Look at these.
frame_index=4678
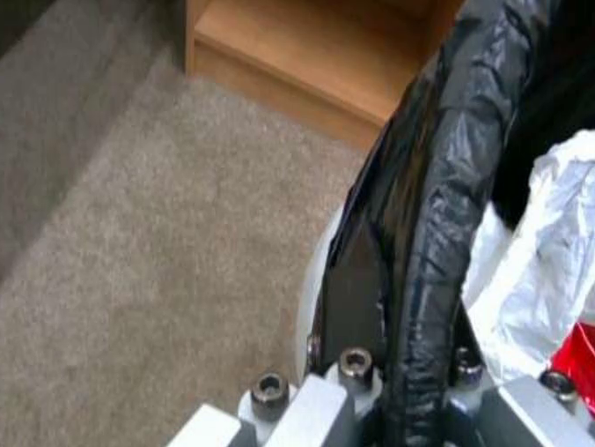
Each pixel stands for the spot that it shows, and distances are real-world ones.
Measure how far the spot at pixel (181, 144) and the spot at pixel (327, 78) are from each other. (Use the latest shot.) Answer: roughly 9.5in
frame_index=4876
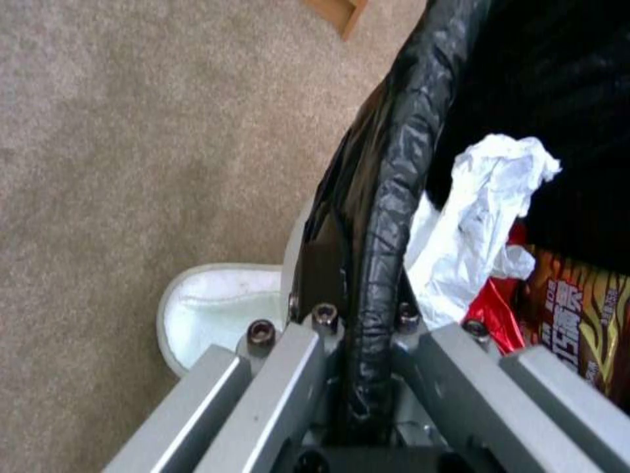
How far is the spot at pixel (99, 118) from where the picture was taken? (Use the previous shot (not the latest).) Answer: roughly 25.2in
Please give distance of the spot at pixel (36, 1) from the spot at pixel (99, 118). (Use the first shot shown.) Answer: roughly 8.3in
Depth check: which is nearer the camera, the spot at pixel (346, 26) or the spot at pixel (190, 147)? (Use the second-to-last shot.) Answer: the spot at pixel (190, 147)
